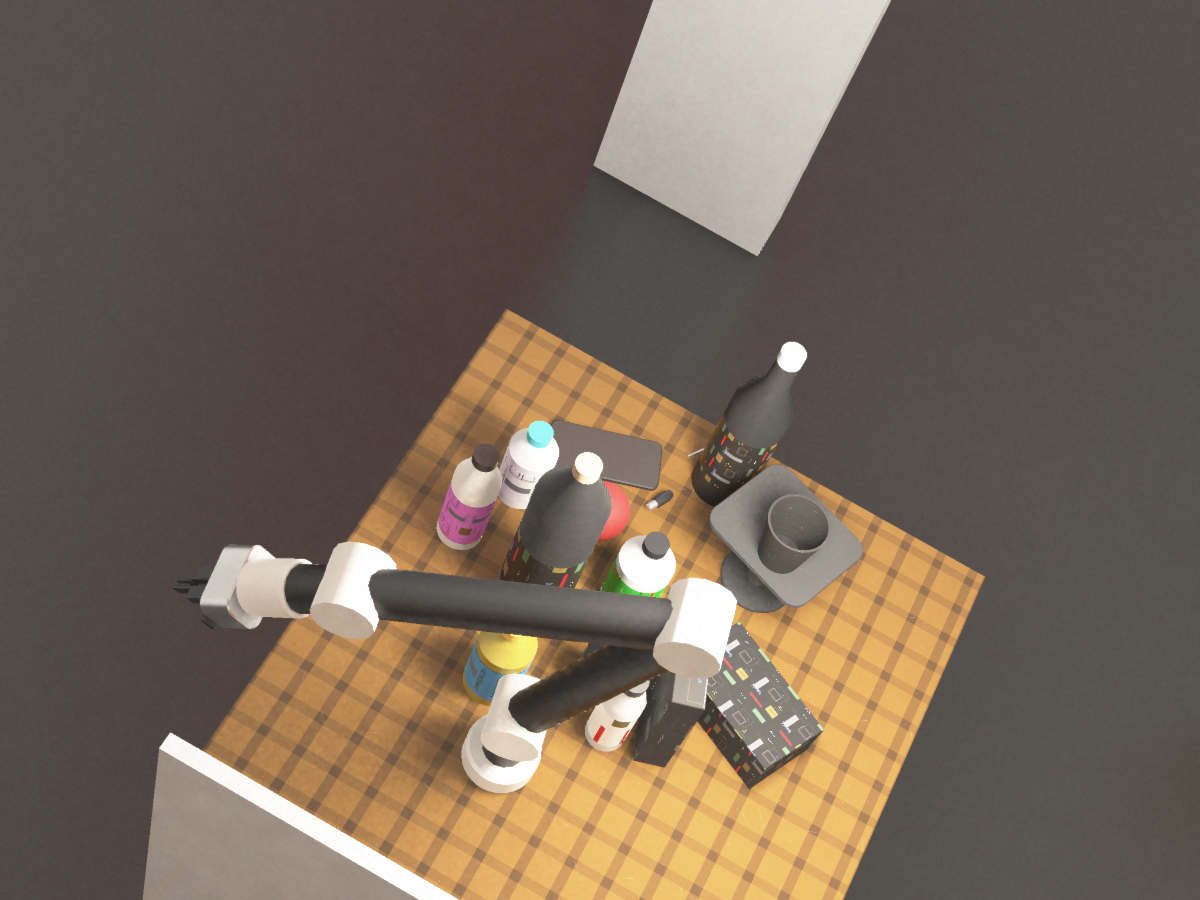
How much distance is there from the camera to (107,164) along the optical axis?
360.9 cm

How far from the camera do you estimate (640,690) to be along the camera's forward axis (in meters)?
2.137

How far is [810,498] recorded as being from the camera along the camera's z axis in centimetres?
225.7

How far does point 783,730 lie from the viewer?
7.376 feet

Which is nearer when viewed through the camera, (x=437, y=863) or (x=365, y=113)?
(x=437, y=863)

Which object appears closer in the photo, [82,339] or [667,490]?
[667,490]

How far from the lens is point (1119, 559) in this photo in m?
3.685

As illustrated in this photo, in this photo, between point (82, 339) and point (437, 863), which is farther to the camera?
point (82, 339)

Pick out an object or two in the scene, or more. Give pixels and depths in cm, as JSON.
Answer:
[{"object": "plug", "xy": [659, 500], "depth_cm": 242.7}]

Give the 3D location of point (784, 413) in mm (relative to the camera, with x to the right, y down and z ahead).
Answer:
(216, -43, 2296)

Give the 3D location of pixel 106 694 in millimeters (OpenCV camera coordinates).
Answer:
(-780, 386, 3093)

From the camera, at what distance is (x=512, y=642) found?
84.57 inches

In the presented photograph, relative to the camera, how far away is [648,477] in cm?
244.7

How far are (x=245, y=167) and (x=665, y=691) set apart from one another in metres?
1.865

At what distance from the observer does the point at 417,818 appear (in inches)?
85.07

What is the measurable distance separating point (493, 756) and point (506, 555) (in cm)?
28.6

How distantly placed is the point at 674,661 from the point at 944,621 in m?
0.698

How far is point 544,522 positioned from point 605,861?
1.286 feet
